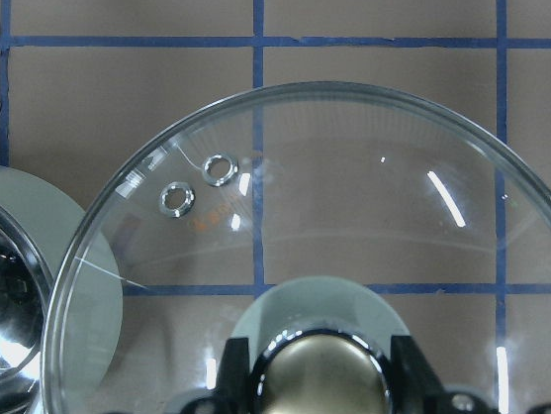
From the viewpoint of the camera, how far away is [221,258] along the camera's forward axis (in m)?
0.42

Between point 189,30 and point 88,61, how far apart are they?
10.1 cm

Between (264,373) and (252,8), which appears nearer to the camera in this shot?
(264,373)

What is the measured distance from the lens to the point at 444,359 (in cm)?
44.2

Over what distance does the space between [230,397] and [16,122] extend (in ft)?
1.37

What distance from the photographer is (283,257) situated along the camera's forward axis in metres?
0.44

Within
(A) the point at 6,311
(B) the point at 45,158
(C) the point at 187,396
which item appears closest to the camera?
(C) the point at 187,396

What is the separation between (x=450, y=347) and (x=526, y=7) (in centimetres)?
33.8

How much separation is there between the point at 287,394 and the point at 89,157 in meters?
0.37

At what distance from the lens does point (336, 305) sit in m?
0.16

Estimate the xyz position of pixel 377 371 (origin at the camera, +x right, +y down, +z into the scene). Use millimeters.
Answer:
(30, 48, 134)

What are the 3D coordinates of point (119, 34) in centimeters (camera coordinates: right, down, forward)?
(-14.9, -16.5, 43.5)

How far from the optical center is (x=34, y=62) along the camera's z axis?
0.44 metres

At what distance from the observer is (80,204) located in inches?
17.39

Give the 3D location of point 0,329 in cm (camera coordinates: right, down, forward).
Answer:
(-24.1, 10.7, 40.9)

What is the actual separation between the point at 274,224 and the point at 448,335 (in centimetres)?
20.4

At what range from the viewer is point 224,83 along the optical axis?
1.431ft

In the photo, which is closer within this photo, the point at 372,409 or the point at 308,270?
the point at 372,409

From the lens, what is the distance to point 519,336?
0.44 metres

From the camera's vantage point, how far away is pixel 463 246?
1.437 ft

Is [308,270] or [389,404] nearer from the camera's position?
[389,404]

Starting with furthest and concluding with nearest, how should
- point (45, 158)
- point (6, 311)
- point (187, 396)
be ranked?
point (45, 158)
point (6, 311)
point (187, 396)

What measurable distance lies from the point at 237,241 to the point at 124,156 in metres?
0.14
